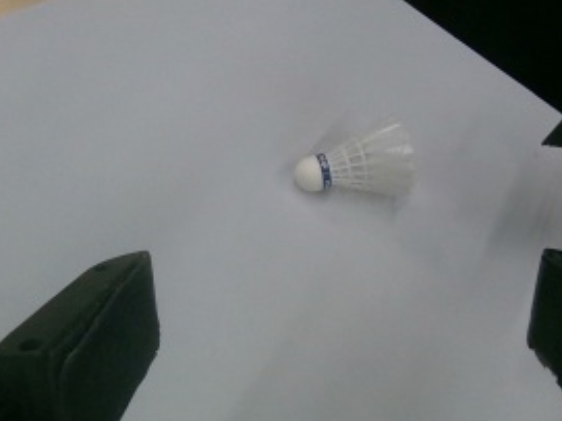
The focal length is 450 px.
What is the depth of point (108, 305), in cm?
7.1
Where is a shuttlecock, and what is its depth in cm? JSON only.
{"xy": [357, 166], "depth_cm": 31.8}
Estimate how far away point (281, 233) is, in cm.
31.3
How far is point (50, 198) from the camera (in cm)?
27.5
